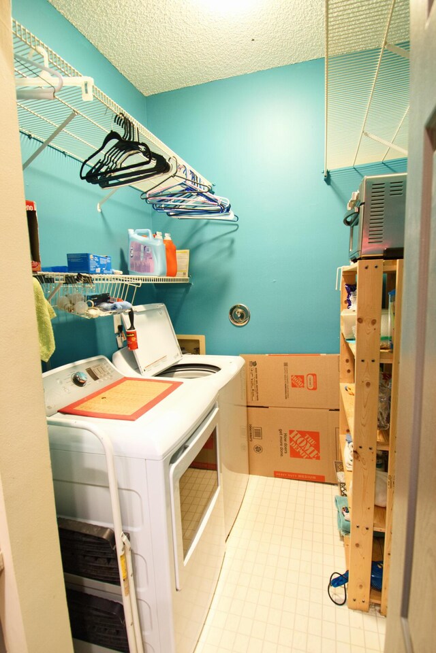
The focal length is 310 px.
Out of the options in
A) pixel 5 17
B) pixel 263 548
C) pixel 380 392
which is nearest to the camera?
pixel 5 17

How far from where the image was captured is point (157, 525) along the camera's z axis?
3.36 ft

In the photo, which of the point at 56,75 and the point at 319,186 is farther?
the point at 319,186

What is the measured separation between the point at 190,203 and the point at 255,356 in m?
1.21

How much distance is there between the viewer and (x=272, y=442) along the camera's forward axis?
2.40 metres

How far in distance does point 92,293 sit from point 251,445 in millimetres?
1626

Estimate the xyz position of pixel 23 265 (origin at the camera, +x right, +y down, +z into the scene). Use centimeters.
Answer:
(-44, -14, 71)

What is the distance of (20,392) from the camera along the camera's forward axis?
2.30ft

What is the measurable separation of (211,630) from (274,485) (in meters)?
1.07

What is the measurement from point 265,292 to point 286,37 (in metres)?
1.63

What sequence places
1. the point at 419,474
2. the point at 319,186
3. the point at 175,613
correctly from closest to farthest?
the point at 419,474 < the point at 175,613 < the point at 319,186

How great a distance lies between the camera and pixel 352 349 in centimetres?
161

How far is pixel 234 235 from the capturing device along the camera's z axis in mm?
2473

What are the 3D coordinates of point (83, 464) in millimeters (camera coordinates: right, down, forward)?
(-467, 478, 1079)

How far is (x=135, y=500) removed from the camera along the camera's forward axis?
1.04 meters

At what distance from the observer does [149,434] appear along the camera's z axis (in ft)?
3.44

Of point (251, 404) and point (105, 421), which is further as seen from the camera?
point (251, 404)

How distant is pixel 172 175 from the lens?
1.60 m

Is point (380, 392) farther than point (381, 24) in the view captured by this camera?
Yes

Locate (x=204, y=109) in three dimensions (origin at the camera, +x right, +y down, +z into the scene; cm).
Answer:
(-11, -169, 242)

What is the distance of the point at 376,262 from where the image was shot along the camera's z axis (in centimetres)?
128

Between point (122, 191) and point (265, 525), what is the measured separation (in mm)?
2438

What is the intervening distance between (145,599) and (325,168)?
8.22 feet
